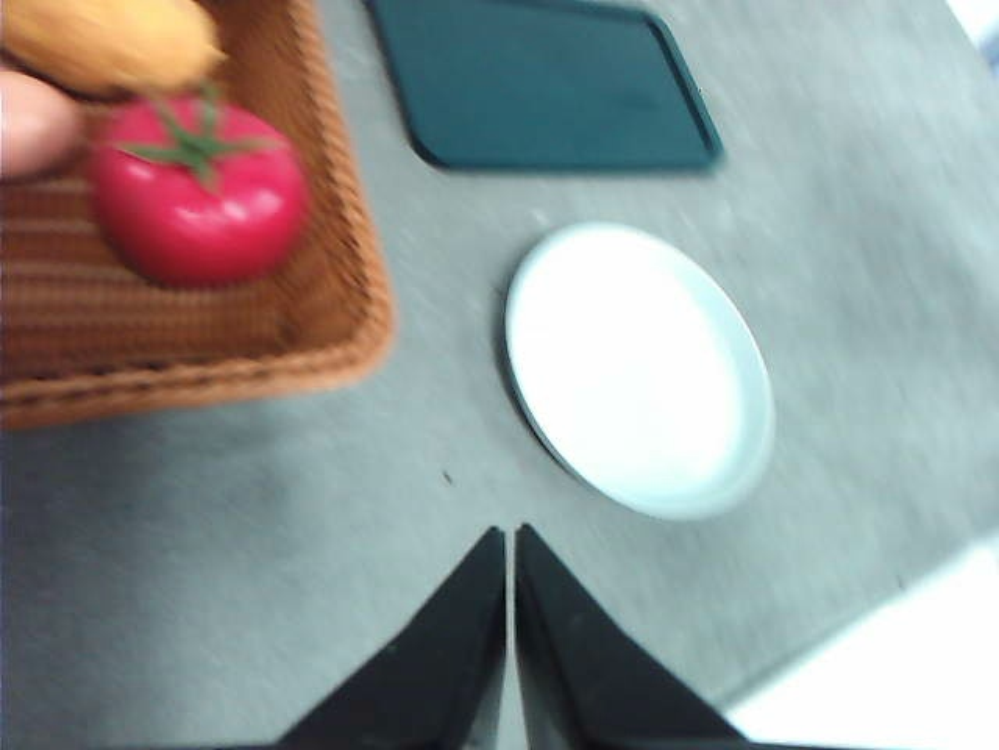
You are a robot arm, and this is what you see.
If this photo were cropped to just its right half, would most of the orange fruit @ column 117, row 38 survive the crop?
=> No.
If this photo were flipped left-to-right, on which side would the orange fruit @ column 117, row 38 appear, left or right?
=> Right.
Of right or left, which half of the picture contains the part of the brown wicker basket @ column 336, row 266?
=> Left.
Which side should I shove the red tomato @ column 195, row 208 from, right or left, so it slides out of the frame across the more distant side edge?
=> Left.
